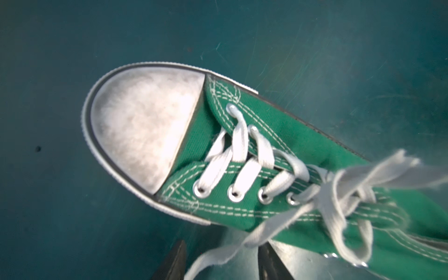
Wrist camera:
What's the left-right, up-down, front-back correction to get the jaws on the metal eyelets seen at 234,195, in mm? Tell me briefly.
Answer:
It needs 8 millimeters to the right, 31 millimeters up and 2 millimeters forward.
